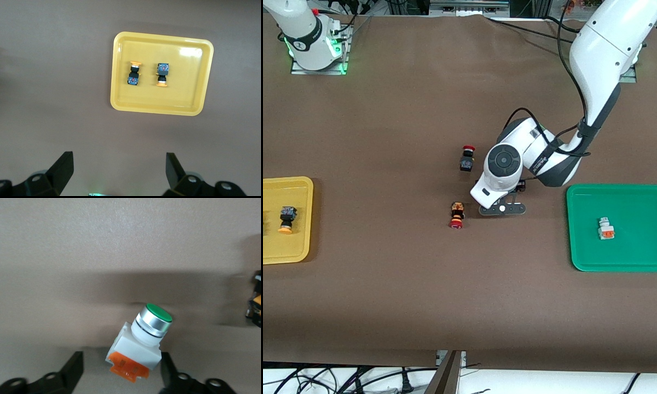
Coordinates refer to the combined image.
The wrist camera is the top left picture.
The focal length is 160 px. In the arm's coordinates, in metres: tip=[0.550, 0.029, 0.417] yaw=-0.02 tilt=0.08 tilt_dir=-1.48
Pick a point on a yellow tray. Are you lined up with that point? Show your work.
Yellow tray: pixel (118, 81)
Where the gripper would land: (126, 92)
Error right in the picture ~ -0.026 m
Error up in the picture ~ 0.038 m
Picture right, in the arm's axes = (cos(yaw), sin(yaw)) = (cos(-0.02), sin(-0.02)) = (1.000, -0.020)
Picture up, in the arm's axes = (-sin(yaw), cos(yaw)) = (0.020, 1.000)
Move = error right * picture right + error up * picture up = -0.026 * (1.000, -0.020) + 0.038 * (0.020, 1.000) = (-0.025, 0.039) m
Goal = tip + move = (0.550, 0.029) + (-0.025, 0.039) = (0.525, 0.068) m
Distance to move = sqrt((-0.025)**2 + 0.039**2) = 0.046 m
Lined up (within 0.02 m)? 0.046 >= 0.02, so no
